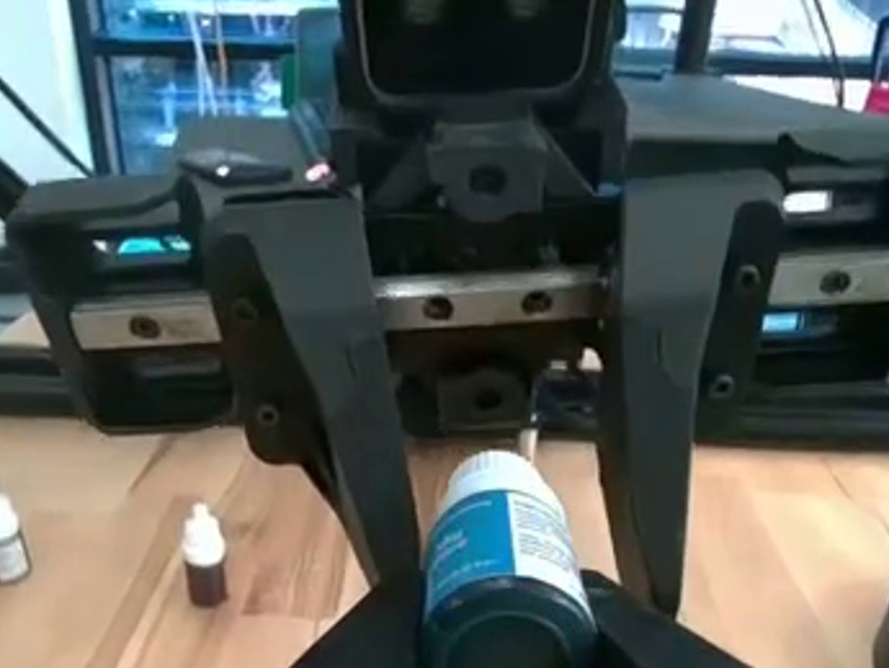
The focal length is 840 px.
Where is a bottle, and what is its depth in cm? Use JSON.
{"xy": [506, 628], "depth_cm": 8.6}
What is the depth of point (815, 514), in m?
0.46
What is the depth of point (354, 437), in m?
0.13
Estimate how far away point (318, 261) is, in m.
0.15
